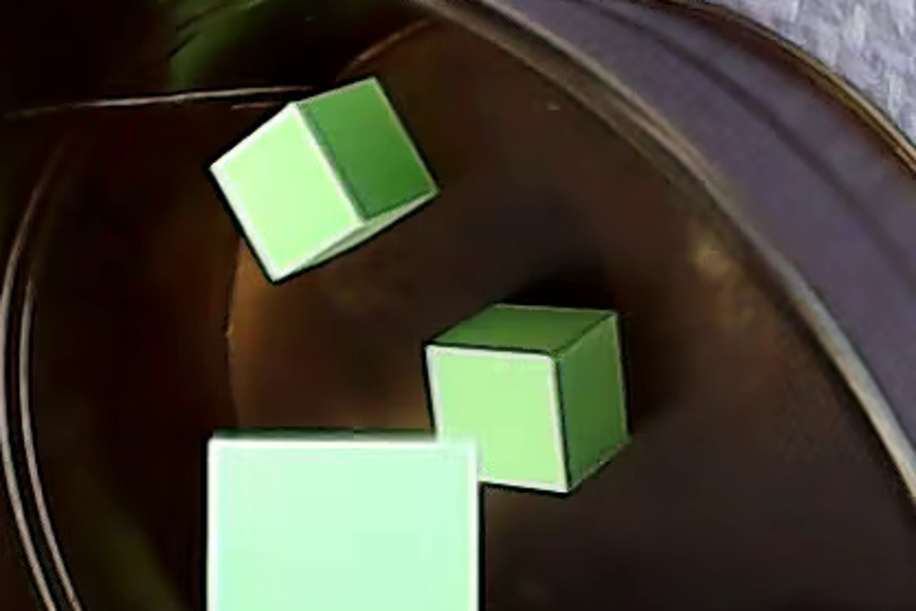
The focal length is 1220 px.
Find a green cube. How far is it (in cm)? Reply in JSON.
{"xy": [523, 376], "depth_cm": 17.4}
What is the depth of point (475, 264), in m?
0.20
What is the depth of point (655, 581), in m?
0.20
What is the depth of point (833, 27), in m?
0.15
